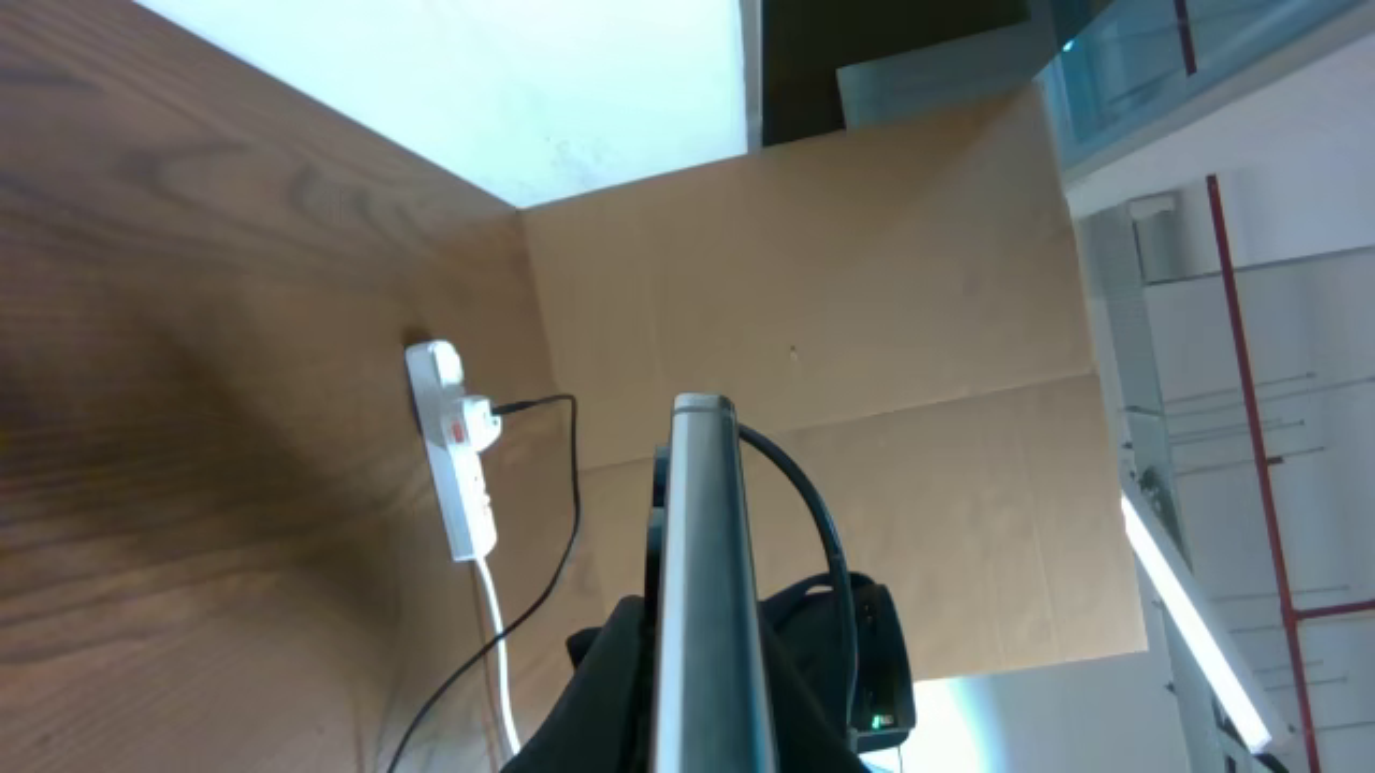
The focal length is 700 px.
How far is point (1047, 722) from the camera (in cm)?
328.0
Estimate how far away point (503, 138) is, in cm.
75.0
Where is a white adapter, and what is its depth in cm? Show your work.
Position in the image: (460, 428)
Edge pixels: (439, 340), (491, 551)
Size in the image = √((491 − 439)² + (551 − 340)²) = 217 px
Actual size ≈ 21.0 cm
Depth = focal length × actual size ÷ size in the image = 700 × 21.0 ÷ 217 = 67.7 cm
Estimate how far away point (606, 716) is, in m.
0.064
